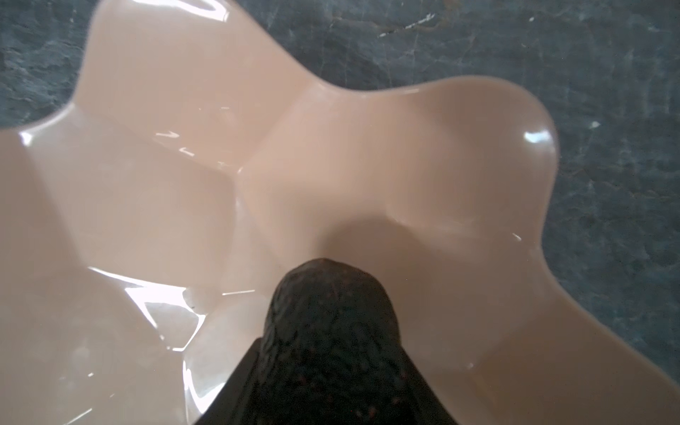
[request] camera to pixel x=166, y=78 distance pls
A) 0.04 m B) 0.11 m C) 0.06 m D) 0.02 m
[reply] B
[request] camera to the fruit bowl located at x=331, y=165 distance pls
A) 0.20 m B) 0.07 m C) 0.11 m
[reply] C
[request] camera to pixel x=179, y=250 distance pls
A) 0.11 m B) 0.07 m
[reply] A
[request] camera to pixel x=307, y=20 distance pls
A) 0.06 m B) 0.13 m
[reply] B
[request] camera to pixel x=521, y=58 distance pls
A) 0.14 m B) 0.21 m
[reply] A
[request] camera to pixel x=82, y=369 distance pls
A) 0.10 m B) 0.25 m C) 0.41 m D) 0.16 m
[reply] A
